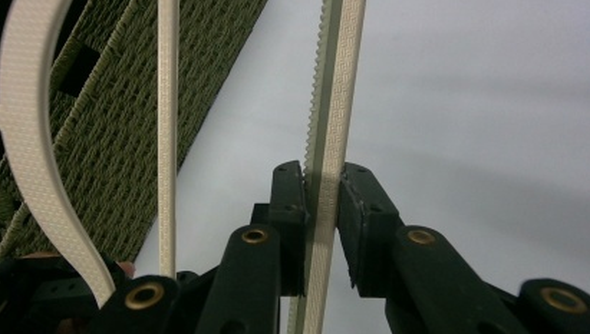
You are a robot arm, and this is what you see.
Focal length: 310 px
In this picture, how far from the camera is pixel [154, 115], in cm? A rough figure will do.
About 32 centimeters.

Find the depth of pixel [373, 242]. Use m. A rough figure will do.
About 0.07 meters.

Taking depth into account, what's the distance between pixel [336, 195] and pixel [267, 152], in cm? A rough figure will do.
About 19 centimeters.

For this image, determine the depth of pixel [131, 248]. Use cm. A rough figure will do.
About 34 centimeters.

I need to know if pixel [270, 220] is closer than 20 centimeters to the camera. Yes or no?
Yes.

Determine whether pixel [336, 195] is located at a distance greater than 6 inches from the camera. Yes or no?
No.

